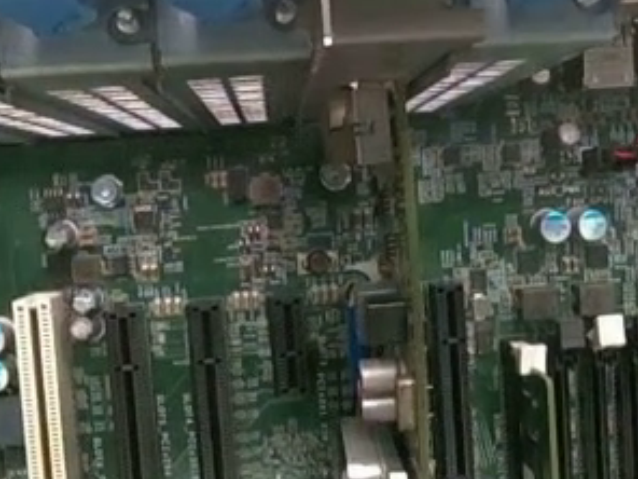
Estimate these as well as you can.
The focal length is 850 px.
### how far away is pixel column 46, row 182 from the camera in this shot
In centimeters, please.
About 21.8 centimeters.

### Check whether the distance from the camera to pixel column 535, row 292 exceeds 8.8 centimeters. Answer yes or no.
Yes.

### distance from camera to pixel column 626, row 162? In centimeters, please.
About 20.6 centimeters.

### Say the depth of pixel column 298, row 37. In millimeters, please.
About 111 millimeters.

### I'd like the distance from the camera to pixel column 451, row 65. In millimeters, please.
About 125 millimeters.

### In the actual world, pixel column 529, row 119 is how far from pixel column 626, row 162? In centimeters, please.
About 2.9 centimeters.

